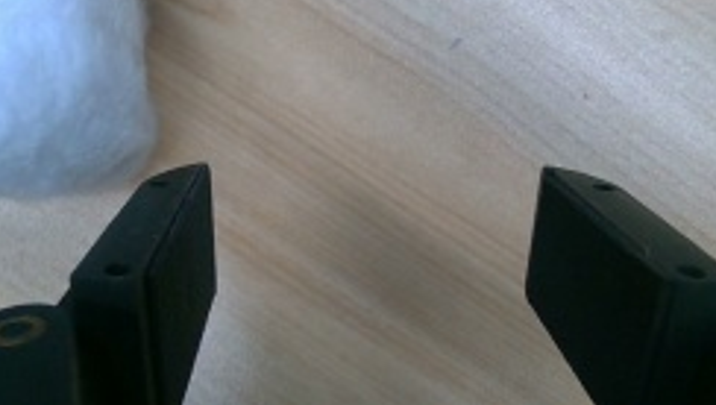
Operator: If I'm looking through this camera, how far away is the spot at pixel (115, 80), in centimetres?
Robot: From where the picture was taken, the spot at pixel (115, 80) is about 9.8 centimetres away.
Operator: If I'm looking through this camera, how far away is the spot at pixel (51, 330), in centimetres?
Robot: From where the picture was taken, the spot at pixel (51, 330) is about 6.5 centimetres away.
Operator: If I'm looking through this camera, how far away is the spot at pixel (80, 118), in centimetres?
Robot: From where the picture was taken, the spot at pixel (80, 118) is about 9.5 centimetres away.
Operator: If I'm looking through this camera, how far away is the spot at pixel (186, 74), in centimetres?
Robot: From where the picture was taken, the spot at pixel (186, 74) is about 13.5 centimetres away.
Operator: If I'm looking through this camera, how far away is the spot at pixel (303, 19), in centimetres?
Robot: From where the picture was taken, the spot at pixel (303, 19) is about 13.6 centimetres away.
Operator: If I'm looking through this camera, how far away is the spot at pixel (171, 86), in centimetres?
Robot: From where the picture was taken, the spot at pixel (171, 86) is about 13.5 centimetres away.
